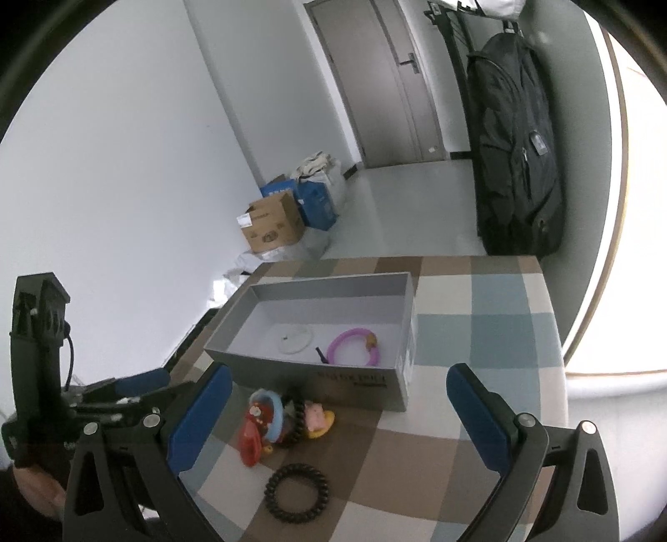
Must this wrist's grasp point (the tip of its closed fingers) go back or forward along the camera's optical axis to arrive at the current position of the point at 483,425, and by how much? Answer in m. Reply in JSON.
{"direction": "back", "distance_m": 0.061}

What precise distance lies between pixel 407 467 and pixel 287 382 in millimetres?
117

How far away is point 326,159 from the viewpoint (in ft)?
4.50

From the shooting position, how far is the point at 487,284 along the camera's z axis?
25.0 centimetres

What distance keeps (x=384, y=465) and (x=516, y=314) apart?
0.596 ft

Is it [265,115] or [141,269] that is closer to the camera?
[141,269]

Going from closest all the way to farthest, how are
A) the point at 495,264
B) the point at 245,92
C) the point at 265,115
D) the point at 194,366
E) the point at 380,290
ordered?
the point at 380,290
the point at 495,264
the point at 194,366
the point at 245,92
the point at 265,115

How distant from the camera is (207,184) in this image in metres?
1.05

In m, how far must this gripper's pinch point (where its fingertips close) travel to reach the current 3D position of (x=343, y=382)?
0.05

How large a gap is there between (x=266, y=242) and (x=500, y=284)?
3.693ft

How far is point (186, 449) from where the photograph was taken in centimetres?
5.9

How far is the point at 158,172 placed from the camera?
813 mm

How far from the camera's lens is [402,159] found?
87.29 inches

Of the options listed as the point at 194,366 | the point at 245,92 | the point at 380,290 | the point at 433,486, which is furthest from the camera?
the point at 245,92

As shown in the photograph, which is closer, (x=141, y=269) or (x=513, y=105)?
(x=513, y=105)

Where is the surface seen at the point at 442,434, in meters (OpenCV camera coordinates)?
(0.074, 0.104, 0.155)

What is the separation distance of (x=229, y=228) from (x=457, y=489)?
52.07 inches

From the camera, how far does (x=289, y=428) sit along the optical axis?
0.18m

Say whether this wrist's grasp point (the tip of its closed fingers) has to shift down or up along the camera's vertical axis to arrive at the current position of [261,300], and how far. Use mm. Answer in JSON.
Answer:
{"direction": "up", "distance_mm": 24}

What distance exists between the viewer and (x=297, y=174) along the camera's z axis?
55.80 inches

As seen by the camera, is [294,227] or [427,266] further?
[294,227]

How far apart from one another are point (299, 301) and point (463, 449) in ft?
0.70

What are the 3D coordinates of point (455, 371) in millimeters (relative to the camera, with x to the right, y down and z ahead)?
(47, 33, 95)

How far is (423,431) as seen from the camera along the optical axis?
162 millimetres

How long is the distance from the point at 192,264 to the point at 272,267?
0.81 metres

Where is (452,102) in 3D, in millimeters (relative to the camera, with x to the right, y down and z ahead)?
(964, -1619, 1629)

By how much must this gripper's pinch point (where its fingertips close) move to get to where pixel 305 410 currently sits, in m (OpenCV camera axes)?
(-0.028, 0.055, 0.051)
